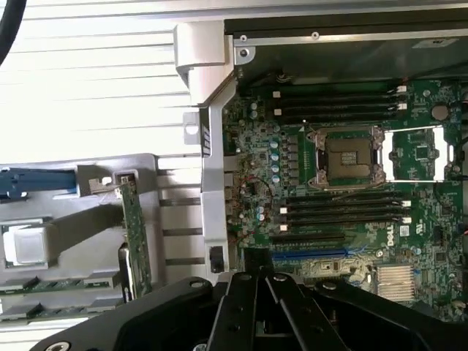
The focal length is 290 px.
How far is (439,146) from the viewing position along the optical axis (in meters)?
0.303

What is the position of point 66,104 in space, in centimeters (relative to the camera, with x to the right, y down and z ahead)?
(-21.6, -9.6, 37.0)

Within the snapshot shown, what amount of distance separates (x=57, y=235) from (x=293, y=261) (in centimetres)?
25.8

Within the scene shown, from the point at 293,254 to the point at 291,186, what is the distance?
0.279 feet

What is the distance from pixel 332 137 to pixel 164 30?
251 millimetres

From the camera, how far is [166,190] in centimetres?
37.6

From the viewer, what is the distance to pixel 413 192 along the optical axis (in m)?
0.351

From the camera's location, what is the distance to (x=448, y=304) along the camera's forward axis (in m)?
0.360

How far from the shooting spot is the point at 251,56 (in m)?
0.200

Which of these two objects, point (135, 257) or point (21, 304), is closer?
point (135, 257)

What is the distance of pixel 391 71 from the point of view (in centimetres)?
31.1

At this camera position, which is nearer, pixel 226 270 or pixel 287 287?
pixel 287 287

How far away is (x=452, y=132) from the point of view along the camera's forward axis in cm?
34.8

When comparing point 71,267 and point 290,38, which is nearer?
point 290,38

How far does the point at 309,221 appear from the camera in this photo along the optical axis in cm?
35.2

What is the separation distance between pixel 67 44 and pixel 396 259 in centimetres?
49.7

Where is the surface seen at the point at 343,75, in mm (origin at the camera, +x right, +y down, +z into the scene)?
(123, -116, 321)
